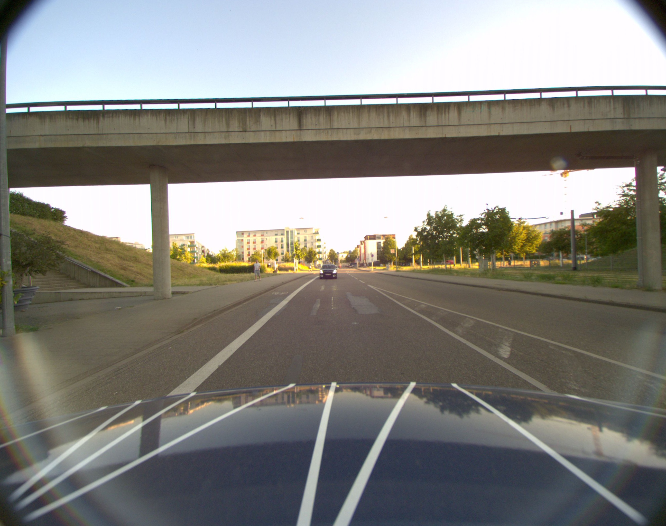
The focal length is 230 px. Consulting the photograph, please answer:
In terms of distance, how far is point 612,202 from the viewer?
23.3 metres

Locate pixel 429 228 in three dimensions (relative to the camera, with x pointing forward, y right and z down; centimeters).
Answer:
(2847, 1159, -447)

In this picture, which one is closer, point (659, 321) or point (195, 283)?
point (659, 321)

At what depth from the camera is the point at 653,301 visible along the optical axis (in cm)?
817

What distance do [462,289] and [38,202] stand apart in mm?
32091

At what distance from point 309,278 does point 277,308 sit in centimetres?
1542

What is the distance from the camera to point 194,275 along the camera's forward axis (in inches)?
921

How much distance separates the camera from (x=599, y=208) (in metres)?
23.7

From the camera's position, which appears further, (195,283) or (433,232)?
(433,232)

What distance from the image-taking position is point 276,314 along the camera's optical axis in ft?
25.0

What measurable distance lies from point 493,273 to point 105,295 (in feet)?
85.2

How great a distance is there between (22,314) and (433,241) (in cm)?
2997

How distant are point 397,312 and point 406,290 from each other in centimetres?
597

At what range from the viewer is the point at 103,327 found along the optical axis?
6052mm

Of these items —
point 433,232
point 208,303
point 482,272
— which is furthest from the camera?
point 433,232

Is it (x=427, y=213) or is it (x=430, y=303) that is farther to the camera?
(x=427, y=213)

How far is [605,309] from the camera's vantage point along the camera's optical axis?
7891mm

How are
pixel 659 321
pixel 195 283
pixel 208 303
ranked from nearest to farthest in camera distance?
pixel 659 321 < pixel 208 303 < pixel 195 283

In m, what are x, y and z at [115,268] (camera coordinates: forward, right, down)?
(16.51, -15.47, 0.21)

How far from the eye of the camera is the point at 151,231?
9.47m

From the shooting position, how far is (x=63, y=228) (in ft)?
62.2

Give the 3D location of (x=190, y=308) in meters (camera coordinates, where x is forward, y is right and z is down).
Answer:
(8.24, -5.08, 1.51)

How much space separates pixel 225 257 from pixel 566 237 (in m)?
72.3
